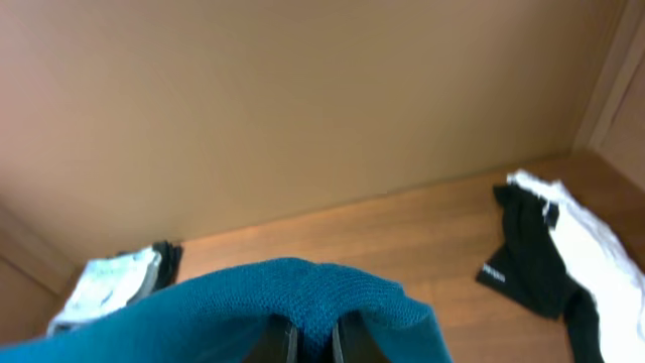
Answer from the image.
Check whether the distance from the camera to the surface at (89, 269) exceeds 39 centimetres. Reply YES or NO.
YES
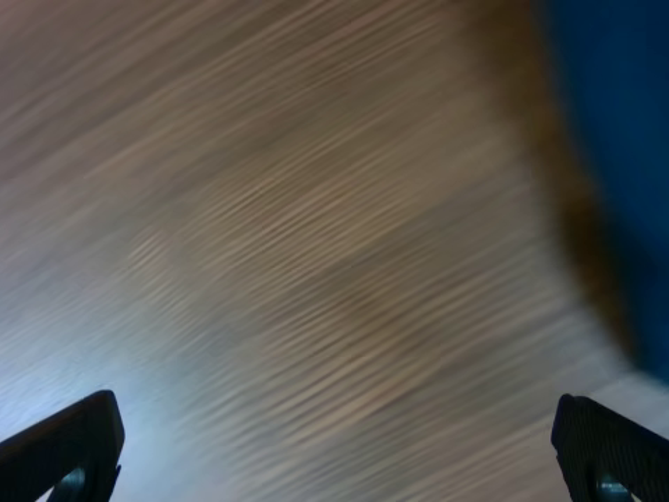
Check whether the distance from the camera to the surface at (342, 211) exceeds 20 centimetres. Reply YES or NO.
NO
